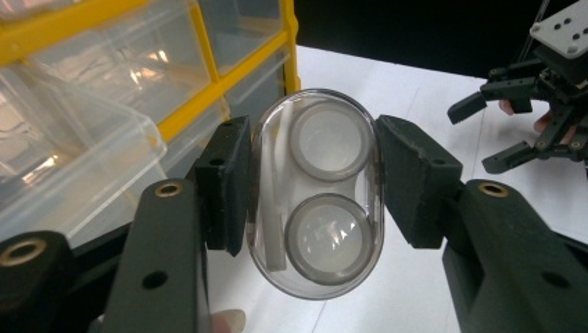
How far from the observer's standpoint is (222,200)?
7.5cm

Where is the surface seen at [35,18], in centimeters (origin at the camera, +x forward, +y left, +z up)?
(14.9, 12.9, 7.4)

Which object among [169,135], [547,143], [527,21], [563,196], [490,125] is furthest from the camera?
[527,21]

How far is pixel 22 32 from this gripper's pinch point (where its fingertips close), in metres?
0.152

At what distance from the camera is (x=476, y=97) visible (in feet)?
1.128

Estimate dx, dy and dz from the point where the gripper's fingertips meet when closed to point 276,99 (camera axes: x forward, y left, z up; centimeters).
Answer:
(29.2, 2.7, 8.5)

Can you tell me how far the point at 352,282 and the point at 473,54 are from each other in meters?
1.143

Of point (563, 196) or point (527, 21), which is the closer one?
point (563, 196)

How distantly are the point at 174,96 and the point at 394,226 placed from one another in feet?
0.777

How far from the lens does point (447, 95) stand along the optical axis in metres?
0.447

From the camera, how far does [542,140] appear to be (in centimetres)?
27.9

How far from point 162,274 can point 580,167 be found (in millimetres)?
453

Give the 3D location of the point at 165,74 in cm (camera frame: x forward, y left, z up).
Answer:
(23.1, 9.8, 7.1)

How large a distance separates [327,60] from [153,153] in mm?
472

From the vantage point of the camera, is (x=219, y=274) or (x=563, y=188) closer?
(x=219, y=274)

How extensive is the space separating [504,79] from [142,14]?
0.366 m

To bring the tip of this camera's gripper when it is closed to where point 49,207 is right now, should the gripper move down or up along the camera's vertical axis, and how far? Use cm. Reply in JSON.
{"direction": "down", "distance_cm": 1.7}

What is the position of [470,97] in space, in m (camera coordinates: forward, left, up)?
(0.349, -0.206, 0.080)

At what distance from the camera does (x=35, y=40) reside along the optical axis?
148 millimetres

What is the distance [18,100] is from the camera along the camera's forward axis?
15.4 centimetres

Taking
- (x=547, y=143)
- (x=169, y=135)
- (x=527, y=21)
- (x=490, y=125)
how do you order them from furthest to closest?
(x=527, y=21) > (x=490, y=125) > (x=547, y=143) > (x=169, y=135)

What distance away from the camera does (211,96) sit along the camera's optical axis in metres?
0.273

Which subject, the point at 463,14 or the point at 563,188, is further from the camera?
the point at 463,14

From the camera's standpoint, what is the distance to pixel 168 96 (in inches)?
9.40

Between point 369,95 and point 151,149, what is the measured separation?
39.3cm

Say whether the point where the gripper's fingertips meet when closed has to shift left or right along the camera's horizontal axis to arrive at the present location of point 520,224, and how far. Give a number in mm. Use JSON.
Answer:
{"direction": "right", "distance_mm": 40}

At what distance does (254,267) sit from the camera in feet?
0.915
